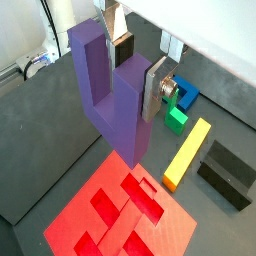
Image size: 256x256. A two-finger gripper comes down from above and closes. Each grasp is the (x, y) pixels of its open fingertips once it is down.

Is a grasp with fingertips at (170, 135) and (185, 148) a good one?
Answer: No

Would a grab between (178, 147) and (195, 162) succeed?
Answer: Yes

